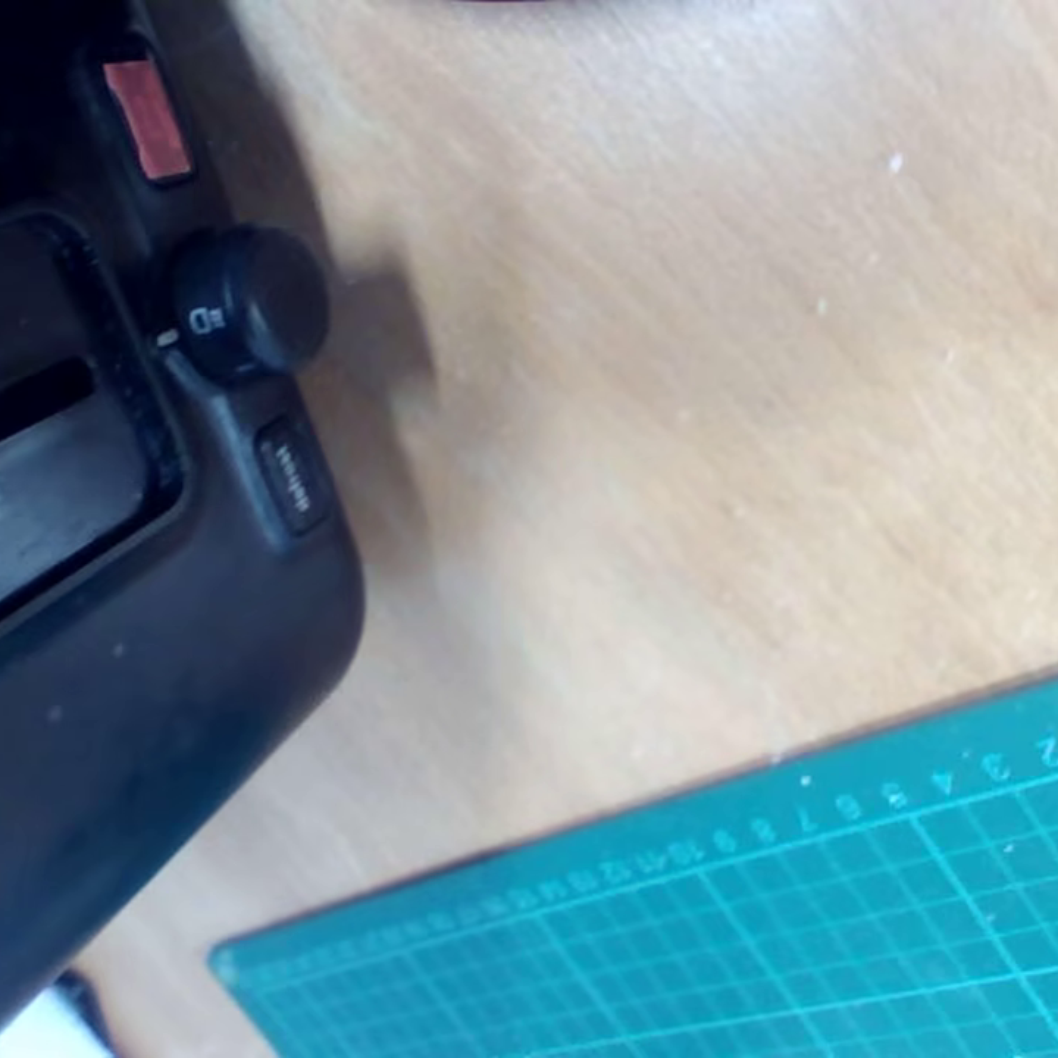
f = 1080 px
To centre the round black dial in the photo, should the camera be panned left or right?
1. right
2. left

2

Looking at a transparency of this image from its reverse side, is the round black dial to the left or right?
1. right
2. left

1

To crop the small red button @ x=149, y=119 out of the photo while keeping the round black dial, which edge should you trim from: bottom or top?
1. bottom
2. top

2

